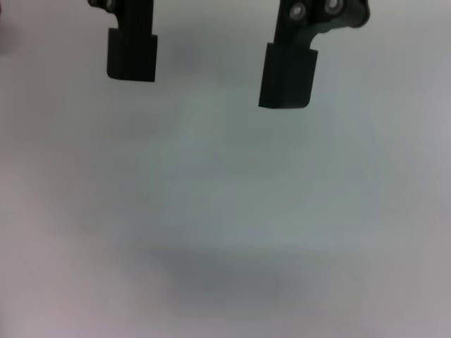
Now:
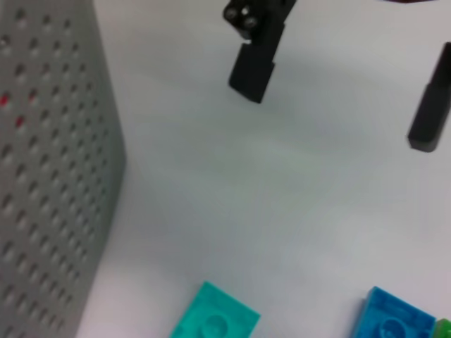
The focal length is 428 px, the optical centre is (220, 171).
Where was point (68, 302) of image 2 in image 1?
out of view
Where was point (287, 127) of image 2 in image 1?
[186, 208]
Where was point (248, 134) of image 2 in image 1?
[139, 232]
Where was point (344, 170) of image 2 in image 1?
[265, 250]
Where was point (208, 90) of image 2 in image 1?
[80, 183]
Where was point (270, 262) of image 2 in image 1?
out of view
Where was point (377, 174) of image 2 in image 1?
[305, 244]
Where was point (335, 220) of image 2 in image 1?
[265, 328]
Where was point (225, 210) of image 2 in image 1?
out of view
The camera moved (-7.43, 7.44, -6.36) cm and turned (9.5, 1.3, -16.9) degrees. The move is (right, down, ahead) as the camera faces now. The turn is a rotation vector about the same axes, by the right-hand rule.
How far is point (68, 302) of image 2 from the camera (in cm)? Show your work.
In image 1: out of view, so can't triangulate
Depth by eye ~ 17.9 cm
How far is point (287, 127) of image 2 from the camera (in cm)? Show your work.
In image 1: (186, 208)
Lens distortion: small
Without the rotation = (186, 208) rotated by (-9.5, -1.3, 16.9) degrees = (155, 267)
Disparity in y = 267 - 127 = 140 px
Pixels from centre = 267 - 171 = 96 px
Depth = (focal length * move down - pixels from centre * move ahead) / disparity = (428 * 7.44 - 96 * (-6.36)) / 140 = (3184.32 - (-610.56)) / 140 = 3794.88 / 140 = 27.1 cm
